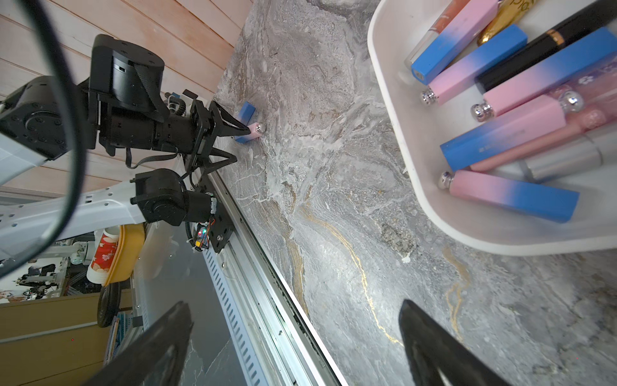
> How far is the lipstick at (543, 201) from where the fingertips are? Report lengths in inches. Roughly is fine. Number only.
8
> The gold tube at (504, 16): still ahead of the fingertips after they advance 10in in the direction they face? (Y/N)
N
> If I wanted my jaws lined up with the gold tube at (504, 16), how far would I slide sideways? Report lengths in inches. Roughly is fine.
7 right
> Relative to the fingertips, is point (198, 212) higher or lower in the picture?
higher
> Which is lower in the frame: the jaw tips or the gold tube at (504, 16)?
the jaw tips
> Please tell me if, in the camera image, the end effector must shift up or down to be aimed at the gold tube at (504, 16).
up
